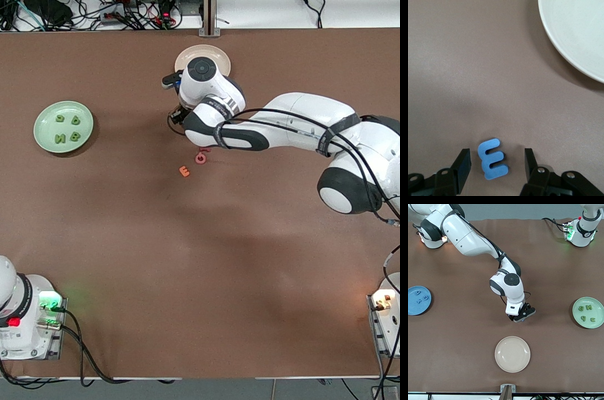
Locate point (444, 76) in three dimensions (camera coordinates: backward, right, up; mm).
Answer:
(-186, -72, 25)

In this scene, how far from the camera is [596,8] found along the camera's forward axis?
0.19m

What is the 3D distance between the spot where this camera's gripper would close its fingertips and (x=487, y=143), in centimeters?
1.6

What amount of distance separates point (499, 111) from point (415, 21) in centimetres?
15.7

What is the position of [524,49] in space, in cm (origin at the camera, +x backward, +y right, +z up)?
(-18.8, 2.3, 5.7)

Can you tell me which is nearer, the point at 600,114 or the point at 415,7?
the point at 600,114

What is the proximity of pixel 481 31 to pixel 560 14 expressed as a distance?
0.10 metres

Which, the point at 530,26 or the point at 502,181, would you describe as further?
the point at 530,26

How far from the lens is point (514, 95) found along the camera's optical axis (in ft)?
0.59

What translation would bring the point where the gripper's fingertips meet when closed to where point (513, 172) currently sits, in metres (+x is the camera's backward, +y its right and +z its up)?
(-0.001, 0.017, -0.018)

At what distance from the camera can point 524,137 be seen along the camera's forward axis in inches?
6.70

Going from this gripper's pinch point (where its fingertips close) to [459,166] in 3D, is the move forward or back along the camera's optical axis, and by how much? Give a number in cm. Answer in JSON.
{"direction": "back", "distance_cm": 3.9}

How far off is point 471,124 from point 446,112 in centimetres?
3.1

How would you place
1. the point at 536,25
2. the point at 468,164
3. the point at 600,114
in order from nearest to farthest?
1. the point at 468,164
2. the point at 600,114
3. the point at 536,25

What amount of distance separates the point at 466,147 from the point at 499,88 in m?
0.07

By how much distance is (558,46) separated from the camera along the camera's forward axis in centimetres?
15.8

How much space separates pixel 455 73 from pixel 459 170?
109 mm

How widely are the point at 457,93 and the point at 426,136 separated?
0.06m

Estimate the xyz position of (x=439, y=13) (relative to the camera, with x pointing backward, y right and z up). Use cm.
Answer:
(-20.2, -8.5, 10.8)

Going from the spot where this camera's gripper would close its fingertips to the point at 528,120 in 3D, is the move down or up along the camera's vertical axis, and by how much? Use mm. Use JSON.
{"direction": "up", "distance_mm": 36}

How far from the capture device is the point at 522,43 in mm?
189

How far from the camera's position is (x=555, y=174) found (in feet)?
0.38

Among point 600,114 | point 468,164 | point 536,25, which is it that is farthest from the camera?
point 536,25

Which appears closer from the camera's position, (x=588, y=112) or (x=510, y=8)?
(x=588, y=112)

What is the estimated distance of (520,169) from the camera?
164mm

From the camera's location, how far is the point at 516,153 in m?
0.17

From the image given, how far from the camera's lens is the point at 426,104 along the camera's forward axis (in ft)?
0.59
